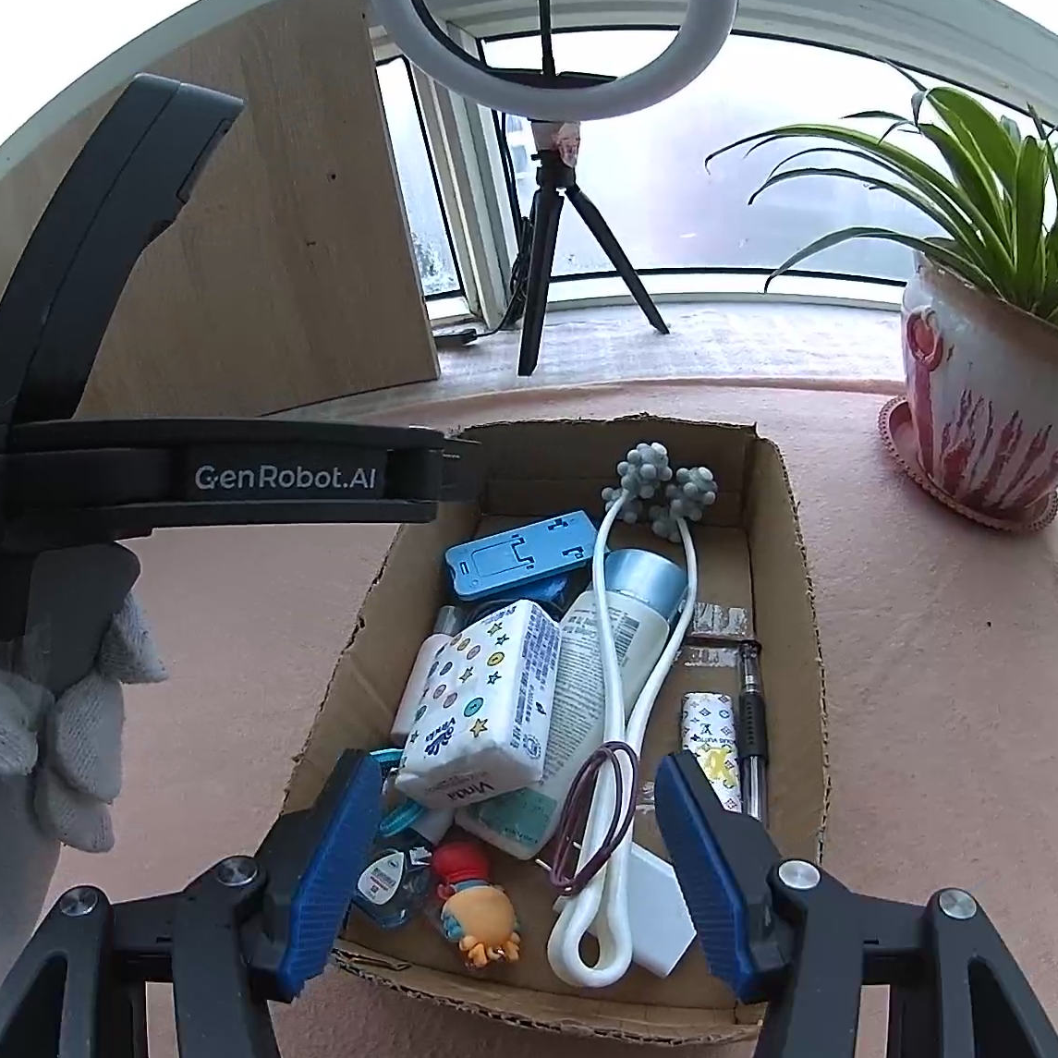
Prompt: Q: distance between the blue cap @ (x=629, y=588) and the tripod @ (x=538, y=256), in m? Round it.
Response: That's roughly 0.32 metres.

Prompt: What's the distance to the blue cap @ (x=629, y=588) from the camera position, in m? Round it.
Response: The camera is 0.24 metres from the blue cap @ (x=629, y=588).

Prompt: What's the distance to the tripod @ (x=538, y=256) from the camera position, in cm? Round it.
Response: It's roughly 39 centimetres from the lens.

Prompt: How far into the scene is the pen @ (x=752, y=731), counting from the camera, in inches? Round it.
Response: Somewhere near 8 inches.

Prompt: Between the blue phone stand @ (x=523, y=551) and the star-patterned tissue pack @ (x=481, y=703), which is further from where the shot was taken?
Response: Looks like the blue phone stand.

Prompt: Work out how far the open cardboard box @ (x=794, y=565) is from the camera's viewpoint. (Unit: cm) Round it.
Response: Roughly 21 centimetres from the viewpoint.

